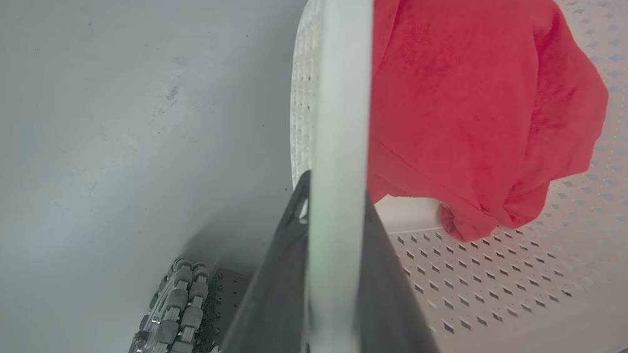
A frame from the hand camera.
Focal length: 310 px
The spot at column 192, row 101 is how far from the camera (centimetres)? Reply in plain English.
From the lens, the spot at column 192, row 101 is about 39.0 cm away.
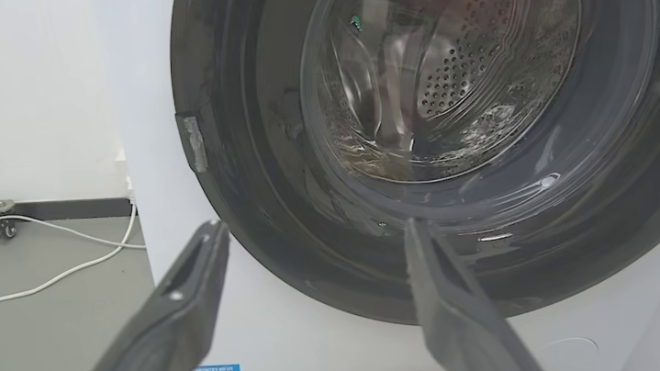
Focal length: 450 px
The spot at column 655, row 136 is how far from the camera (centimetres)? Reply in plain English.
From the lens, the spot at column 655, row 136 is about 41.6 cm away.
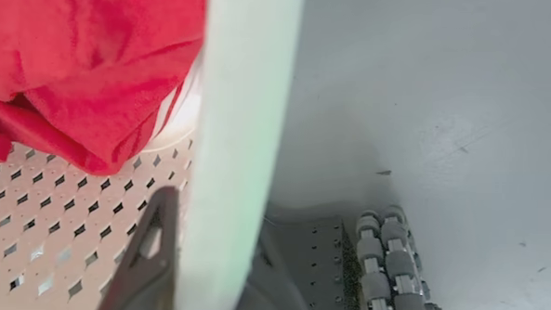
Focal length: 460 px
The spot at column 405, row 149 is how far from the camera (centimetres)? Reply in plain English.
From the lens, the spot at column 405, row 149 is about 43.9 cm away.
